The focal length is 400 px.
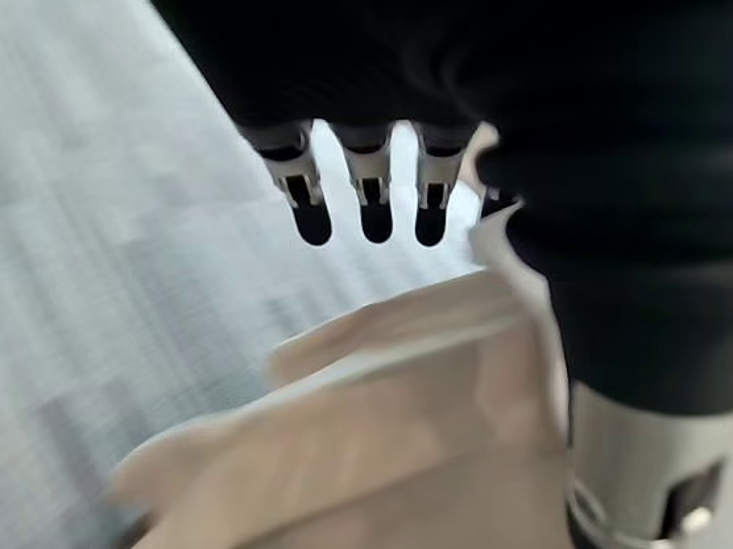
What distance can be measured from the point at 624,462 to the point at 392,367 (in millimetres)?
108

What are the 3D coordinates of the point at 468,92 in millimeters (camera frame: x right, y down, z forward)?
(16, -29, 62)

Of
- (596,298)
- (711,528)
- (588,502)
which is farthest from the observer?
(711,528)

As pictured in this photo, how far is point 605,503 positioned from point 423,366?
0.10 m

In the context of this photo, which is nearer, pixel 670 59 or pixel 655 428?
pixel 670 59

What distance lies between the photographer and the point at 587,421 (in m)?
0.08

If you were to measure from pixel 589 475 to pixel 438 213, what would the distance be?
11.0cm

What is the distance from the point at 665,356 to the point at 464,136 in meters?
0.08

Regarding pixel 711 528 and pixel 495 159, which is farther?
pixel 711 528

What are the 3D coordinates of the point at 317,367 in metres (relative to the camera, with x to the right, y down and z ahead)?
(-0.024, 0.045, 0.195)

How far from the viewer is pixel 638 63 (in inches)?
1.77

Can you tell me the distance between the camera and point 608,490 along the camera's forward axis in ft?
0.27

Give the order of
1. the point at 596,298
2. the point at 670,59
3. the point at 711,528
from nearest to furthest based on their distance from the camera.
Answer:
the point at 670,59, the point at 596,298, the point at 711,528

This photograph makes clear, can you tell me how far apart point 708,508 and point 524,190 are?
75mm

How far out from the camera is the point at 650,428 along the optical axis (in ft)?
0.23

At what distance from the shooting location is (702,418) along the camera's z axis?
6.5 cm

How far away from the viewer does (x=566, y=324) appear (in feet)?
0.24

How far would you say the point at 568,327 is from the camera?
0.07 meters

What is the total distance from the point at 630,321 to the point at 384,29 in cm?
6.2

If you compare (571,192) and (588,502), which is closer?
(571,192)

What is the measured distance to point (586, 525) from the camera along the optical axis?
9.1 centimetres

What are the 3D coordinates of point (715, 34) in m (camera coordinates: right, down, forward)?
(0.038, -0.026, 0.041)

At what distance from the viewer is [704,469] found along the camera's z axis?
71mm
